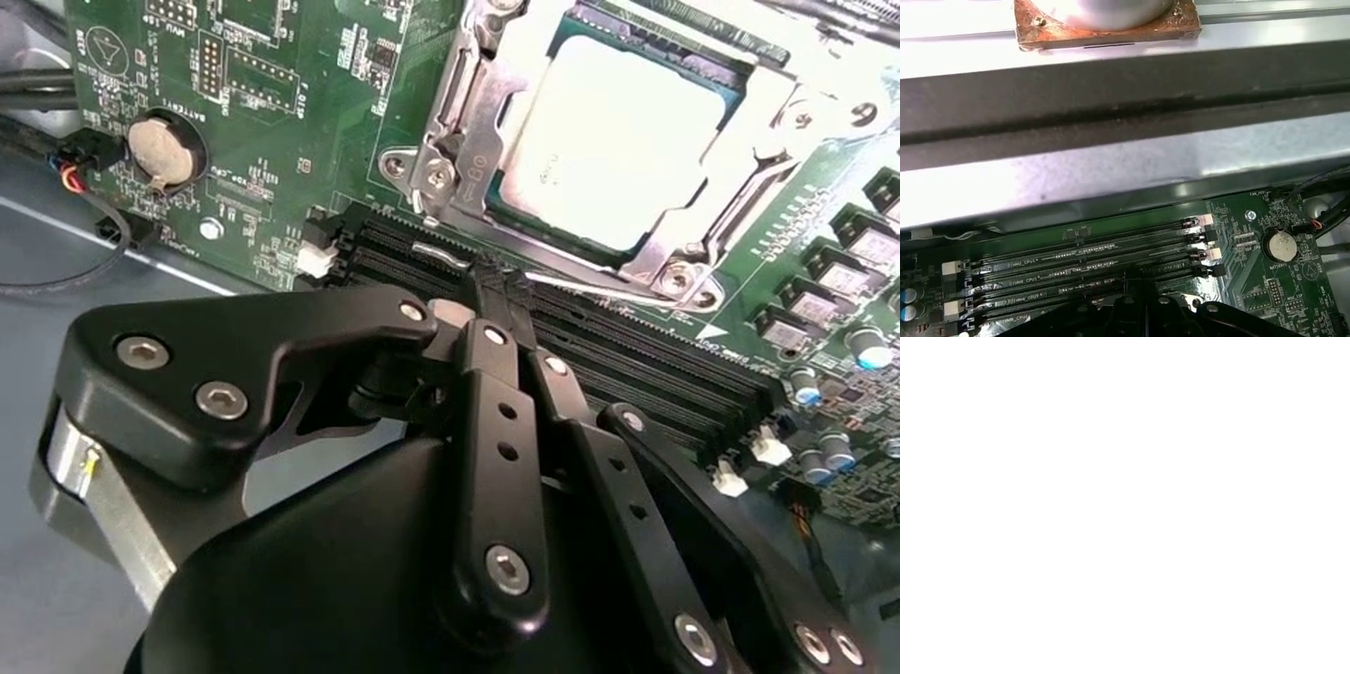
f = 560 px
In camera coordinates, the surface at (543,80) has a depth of 4.9 inches.
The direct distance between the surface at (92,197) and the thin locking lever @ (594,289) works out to 5.8 inches.
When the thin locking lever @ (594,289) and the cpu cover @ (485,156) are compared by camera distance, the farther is the thin locking lever.
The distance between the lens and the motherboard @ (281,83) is 5.7 inches.
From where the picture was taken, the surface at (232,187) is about 6.7 inches away.
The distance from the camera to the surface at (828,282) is 5.5 inches.
